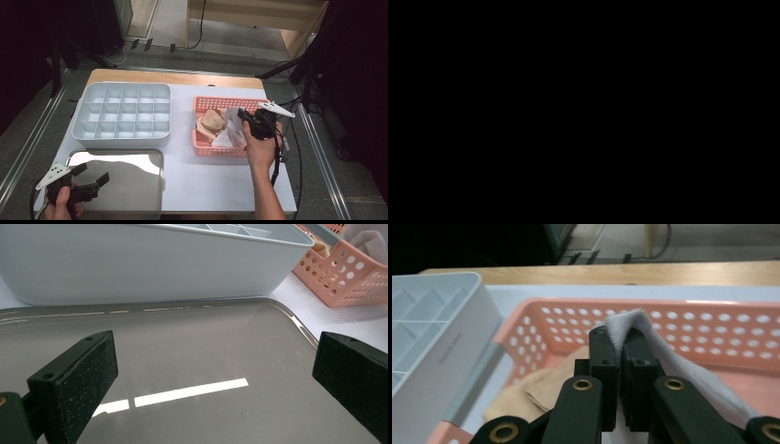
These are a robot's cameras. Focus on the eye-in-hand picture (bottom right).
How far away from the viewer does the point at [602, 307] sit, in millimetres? 247 millimetres
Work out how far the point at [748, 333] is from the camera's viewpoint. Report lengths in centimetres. 22 centimetres
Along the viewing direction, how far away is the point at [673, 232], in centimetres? 171 centimetres
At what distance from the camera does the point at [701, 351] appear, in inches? 10 inches
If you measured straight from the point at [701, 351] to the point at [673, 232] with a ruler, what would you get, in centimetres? 171 centimetres
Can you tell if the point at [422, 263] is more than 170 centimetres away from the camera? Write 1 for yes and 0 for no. 0
